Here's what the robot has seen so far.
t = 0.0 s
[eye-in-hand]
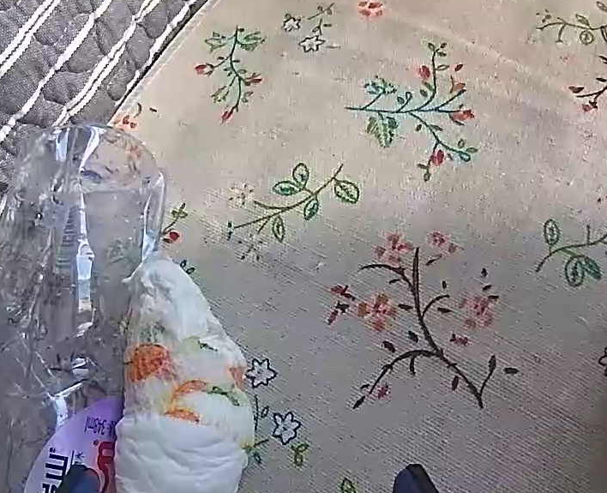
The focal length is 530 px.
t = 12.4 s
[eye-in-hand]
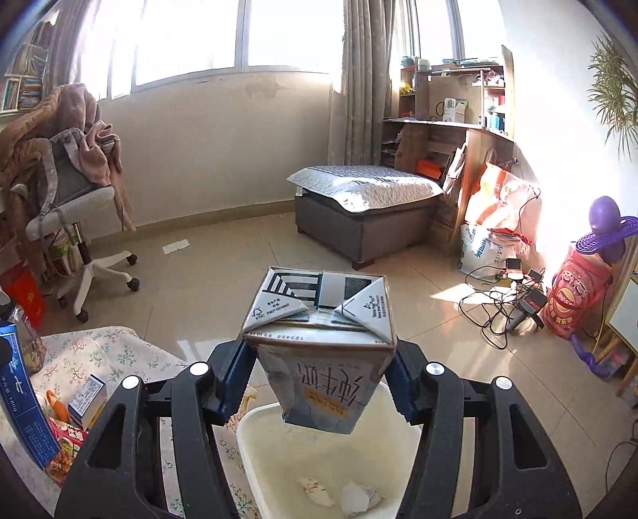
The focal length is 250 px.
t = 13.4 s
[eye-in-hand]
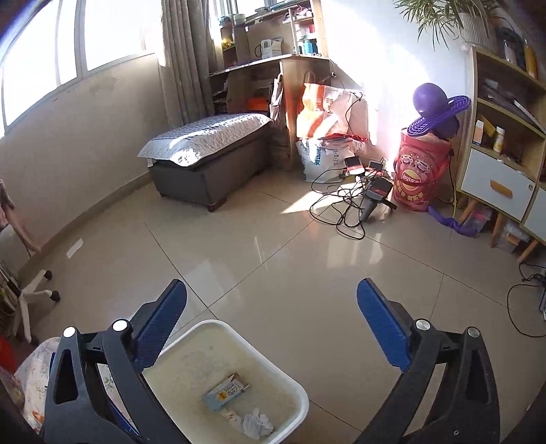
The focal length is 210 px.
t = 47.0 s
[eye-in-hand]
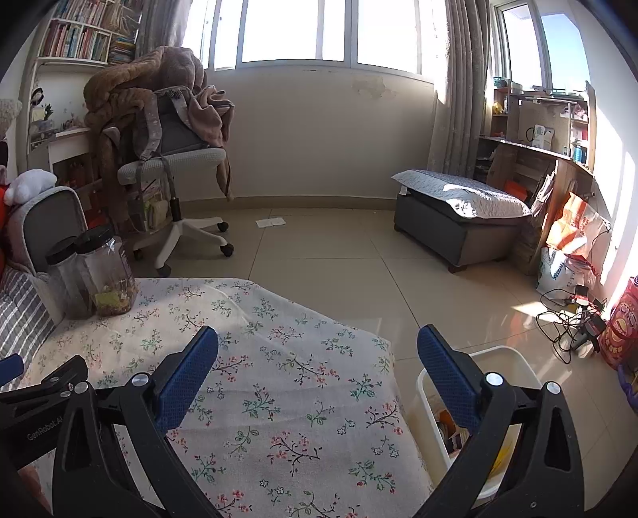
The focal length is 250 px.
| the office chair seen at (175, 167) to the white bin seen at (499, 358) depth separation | 44.0 centimeters. |
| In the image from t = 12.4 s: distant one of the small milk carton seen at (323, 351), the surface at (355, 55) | The surface at (355, 55). |
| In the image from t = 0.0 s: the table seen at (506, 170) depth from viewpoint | 15.7 centimeters. |
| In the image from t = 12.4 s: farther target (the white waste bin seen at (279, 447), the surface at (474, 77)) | The surface at (474, 77). |
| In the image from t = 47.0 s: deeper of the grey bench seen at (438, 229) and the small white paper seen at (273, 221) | The small white paper. |
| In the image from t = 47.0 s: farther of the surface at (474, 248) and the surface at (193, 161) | The surface at (474, 248). |
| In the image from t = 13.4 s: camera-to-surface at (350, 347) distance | 45.6 centimeters. |
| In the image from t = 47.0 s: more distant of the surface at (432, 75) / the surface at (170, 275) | The surface at (432, 75). |
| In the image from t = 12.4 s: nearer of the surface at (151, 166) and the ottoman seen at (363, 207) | The ottoman seen at (363, 207). |
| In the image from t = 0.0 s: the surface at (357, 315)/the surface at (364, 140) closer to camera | The surface at (357, 315). |
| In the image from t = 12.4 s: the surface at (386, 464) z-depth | 32.3 centimeters. |
